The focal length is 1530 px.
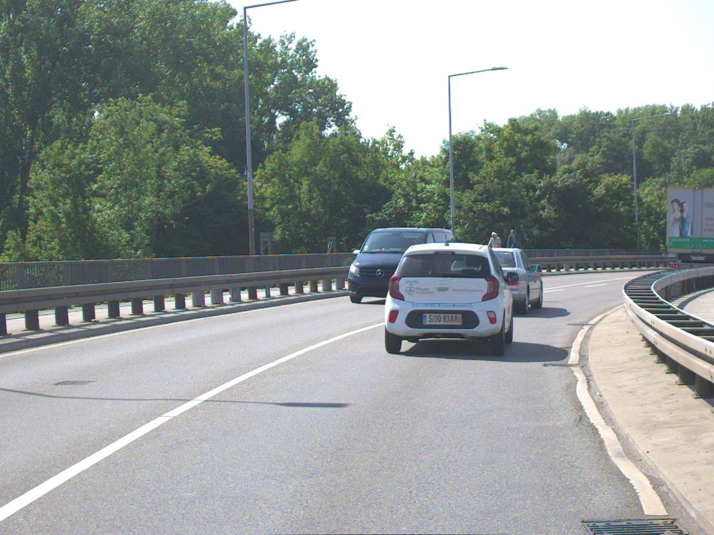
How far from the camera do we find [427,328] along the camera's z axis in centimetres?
1960

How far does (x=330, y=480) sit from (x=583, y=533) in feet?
6.90

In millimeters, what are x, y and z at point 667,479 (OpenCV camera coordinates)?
(1959, 1329, 9626)

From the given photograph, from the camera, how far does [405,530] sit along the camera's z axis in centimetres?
796

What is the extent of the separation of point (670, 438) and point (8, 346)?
11.3m

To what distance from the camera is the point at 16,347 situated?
2008 centimetres

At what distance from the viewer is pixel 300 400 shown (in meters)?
14.3

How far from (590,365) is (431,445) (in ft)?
25.8

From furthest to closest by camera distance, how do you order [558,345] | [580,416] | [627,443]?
[558,345]
[580,416]
[627,443]

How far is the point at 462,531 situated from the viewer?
7.95 m

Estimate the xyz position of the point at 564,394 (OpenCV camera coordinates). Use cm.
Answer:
(206, 126, 1514)

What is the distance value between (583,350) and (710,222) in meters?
41.2

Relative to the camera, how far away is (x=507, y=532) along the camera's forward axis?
26.0ft

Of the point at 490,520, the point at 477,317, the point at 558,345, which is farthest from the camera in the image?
the point at 558,345

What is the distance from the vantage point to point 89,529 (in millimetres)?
7962

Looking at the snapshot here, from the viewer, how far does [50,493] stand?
356 inches

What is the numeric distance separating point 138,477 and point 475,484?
2125 millimetres

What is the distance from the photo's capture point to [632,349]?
19719 mm

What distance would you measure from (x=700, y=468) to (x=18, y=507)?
4.21m

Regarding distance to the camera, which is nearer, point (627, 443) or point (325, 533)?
point (325, 533)

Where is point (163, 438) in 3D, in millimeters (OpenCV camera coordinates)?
(-1444, 1273, 11456)

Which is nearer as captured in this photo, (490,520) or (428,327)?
(490,520)

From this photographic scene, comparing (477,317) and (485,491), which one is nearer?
(485,491)
